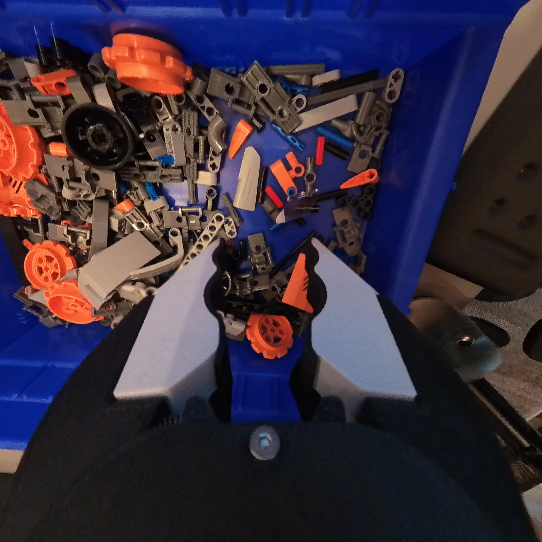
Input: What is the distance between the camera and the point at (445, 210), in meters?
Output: 0.164 meters
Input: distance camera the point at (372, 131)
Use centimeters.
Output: 14.5 centimeters
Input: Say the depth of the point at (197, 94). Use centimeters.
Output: 13.5 centimeters
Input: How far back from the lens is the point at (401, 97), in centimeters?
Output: 13.9 centimeters
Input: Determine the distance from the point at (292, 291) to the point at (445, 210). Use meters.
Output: 0.113 meters
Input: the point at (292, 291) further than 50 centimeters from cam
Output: nope
